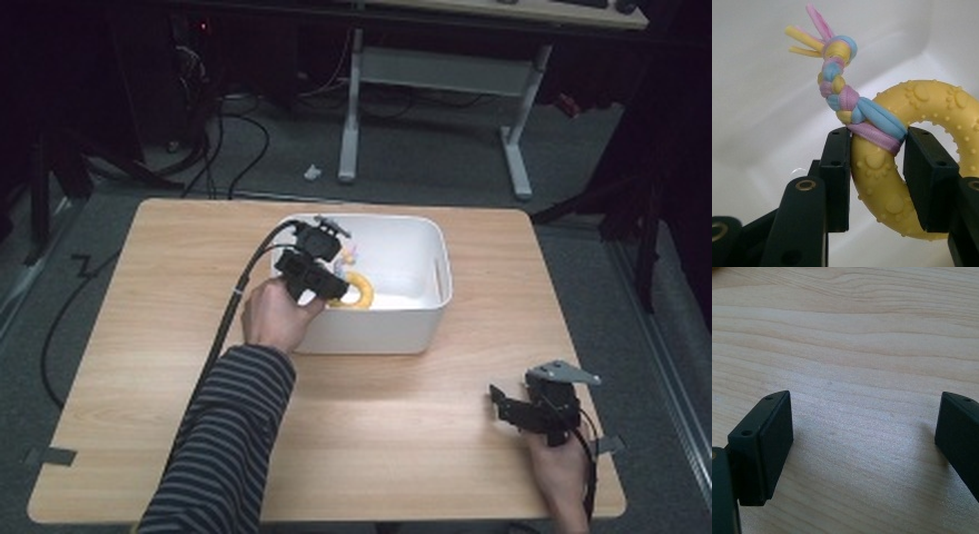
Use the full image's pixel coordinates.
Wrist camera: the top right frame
Question: Compute the depth of the spot at pixel (752, 146) in camera coordinates.
(1) 21.0 inches
(2) 6.2 inches
(3) 13.9 inches
(4) 9.3 inches
Answer: (4) 9.3 inches

Question: Is the spot at pixel (811, 209) nearer the camera than the spot at pixel (764, 10), or is it the reverse?
(1) the spot at pixel (764, 10)
(2) the spot at pixel (811, 209)
Answer: (2) the spot at pixel (811, 209)

Question: distance camera the spot at pixel (832, 238)
(1) 13.2 inches
(2) 20.1 inches
(3) 8.7 inches
(4) 5.7 inches
Answer: (3) 8.7 inches

Question: Is the distance from the camera to the spot at pixel (909, 255) smaller than the distance from the camera to the spot at pixel (843, 96)?
(1) Yes
(2) No
Answer: (2) No

Question: How far back from the lens is the spot at pixel (810, 137)?
(1) 15.4 inches
(2) 6.2 inches
(3) 9.7 inches
(4) 24.2 inches
Answer: (3) 9.7 inches

Question: Estimate how far the spot at pixel (832, 238) lies from the spot at pixel (752, 146) in the physical scene.
(1) 4.5 inches
(2) 3.1 inches
Answer: (1) 4.5 inches

